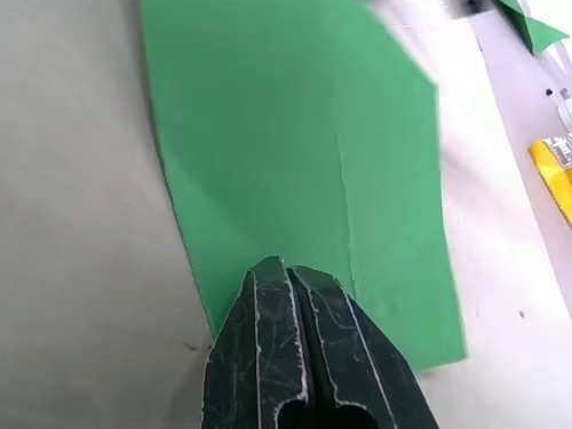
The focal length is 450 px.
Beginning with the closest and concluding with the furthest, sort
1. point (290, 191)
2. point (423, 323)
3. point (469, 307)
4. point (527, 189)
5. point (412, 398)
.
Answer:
point (412, 398)
point (290, 191)
point (423, 323)
point (469, 307)
point (527, 189)

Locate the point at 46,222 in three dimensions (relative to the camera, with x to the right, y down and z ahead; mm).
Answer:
(-41, 1, 73)

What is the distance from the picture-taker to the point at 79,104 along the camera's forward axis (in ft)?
0.286

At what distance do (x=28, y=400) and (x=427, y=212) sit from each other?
0.134 metres

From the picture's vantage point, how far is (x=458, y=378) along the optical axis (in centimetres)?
14.1

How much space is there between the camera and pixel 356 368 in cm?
6.4

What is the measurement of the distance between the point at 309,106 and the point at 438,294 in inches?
2.89

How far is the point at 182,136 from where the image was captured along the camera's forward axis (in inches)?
3.89

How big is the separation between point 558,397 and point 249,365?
0.599 ft

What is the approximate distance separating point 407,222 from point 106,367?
0.106 m

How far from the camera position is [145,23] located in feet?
0.336

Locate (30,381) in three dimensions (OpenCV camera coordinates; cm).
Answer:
(-3.8, 2.5, 6.3)

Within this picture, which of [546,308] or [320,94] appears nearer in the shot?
[320,94]

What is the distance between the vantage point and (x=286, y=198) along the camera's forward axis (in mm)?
113

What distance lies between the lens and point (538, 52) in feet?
1.739

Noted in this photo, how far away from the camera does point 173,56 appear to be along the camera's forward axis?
0.104m

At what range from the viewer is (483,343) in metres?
0.164

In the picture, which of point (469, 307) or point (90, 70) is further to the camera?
point (469, 307)

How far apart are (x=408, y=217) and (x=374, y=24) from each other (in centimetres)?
7.7

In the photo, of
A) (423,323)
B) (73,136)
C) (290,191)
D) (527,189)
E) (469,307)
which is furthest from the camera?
(527,189)

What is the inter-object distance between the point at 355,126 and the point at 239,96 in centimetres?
4.7

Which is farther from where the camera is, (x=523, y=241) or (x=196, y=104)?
(x=523, y=241)

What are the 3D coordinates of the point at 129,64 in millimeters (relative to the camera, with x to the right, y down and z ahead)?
(-36, -34, 100)
